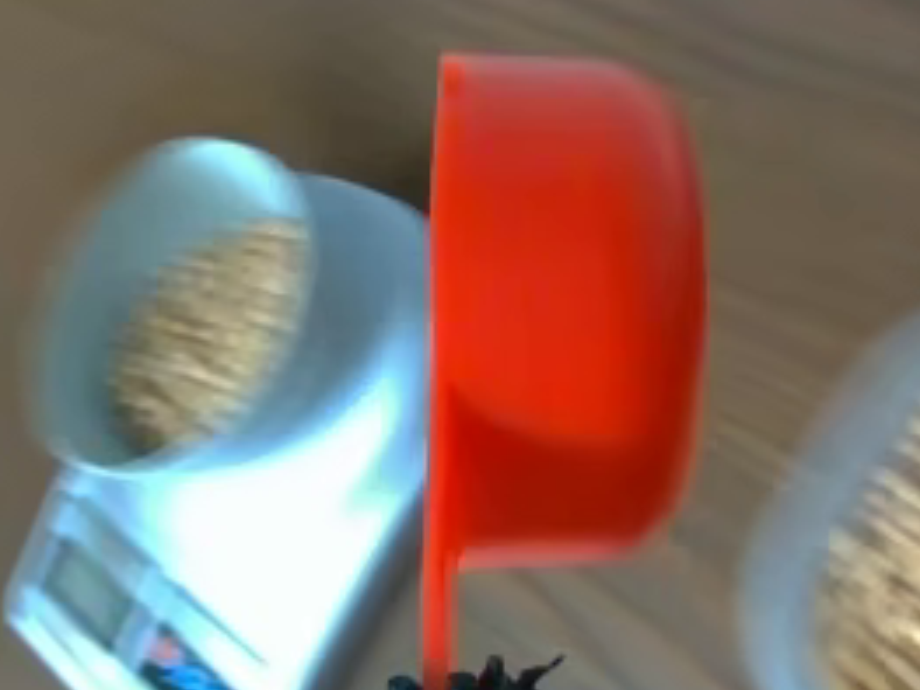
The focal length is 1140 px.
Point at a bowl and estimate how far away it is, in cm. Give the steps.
Position in the image: (201, 187)
Opposite edges: (160, 471), (197, 137)
Size in pixels = sqrt((197 - 160)^2 + (471 - 137)^2) = 336 px
Actual size: about 11.7 cm
Depth = focal length * actual size / size in pixels = 1140 * 11.7 / 336 = 39.7 cm
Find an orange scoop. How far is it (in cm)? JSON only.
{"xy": [564, 187], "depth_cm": 11.6}
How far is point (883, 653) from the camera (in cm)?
25.2
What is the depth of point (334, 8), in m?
0.511
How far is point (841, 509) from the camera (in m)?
0.257
